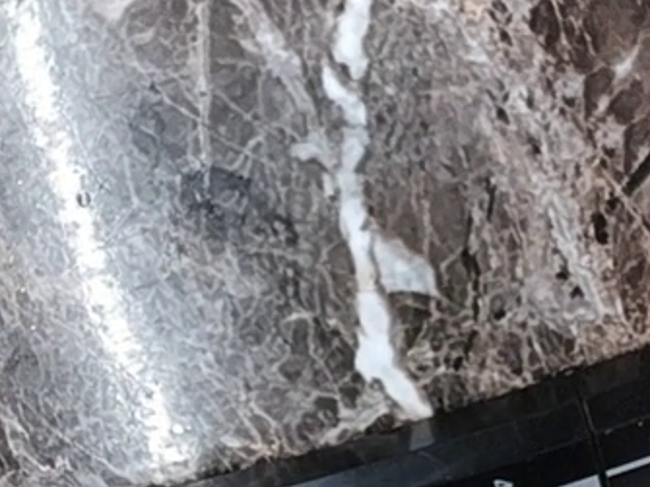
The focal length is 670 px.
<question>What is the distance between the camera and pixel (175, 270)?</question>
<answer>About 4.9in</answer>
<question>Tell me how far into the scene pixel (129, 390) sits, measured from the camera.</question>
<answer>About 5.1in</answer>
<question>What's the distance from my viewpoint to pixel (113, 348)?</question>
<answer>About 5.1in</answer>
<question>In this picture, how far from the camera is pixel (288, 187)?</question>
<answer>About 4.6in</answer>
<question>please estimate depth for pixel (297, 64)</question>
<answer>About 4.5in</answer>
<question>Checking: how far is pixel (408, 264) from my camera right now?</question>
<answer>About 4.6in</answer>
